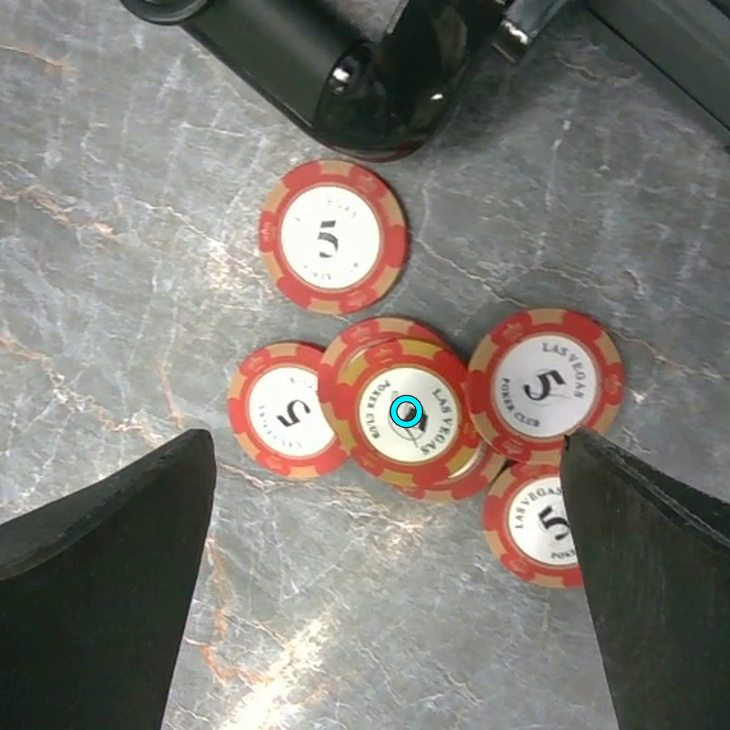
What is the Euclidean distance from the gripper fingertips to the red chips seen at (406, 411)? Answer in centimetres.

2.3 centimetres

